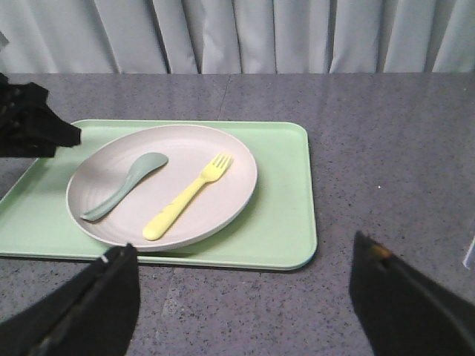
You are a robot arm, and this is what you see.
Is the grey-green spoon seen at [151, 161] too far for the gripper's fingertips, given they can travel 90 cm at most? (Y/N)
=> N.
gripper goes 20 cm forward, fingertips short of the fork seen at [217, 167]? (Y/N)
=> Y.
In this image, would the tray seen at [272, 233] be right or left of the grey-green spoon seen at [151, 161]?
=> Right.
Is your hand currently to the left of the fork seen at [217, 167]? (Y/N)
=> N.
